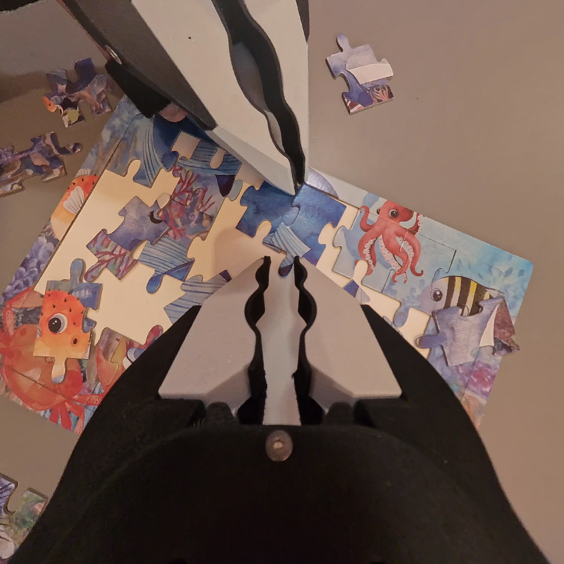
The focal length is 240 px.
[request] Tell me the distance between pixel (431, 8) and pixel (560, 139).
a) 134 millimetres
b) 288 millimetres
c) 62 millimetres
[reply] a
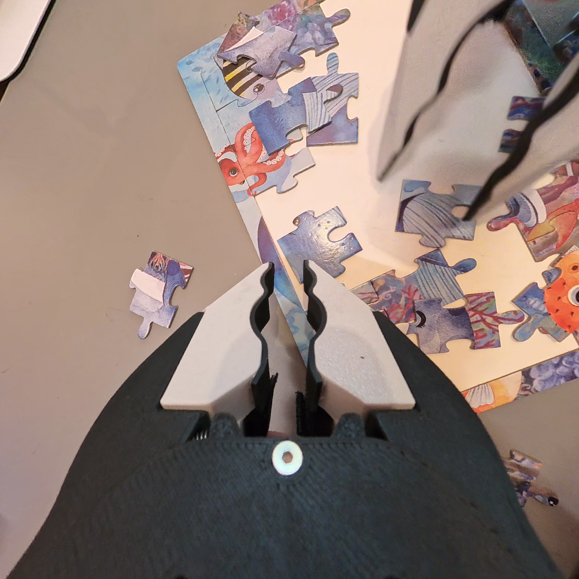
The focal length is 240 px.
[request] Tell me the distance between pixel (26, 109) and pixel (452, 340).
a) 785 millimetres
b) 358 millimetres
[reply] b
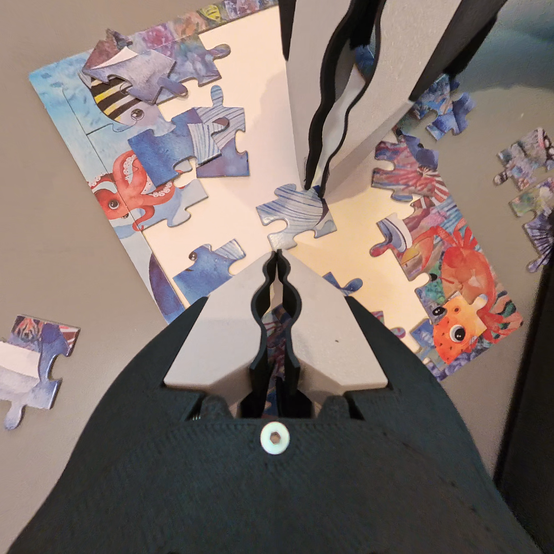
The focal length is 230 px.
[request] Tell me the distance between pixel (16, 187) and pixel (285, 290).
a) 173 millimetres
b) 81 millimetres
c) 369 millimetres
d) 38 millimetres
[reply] a
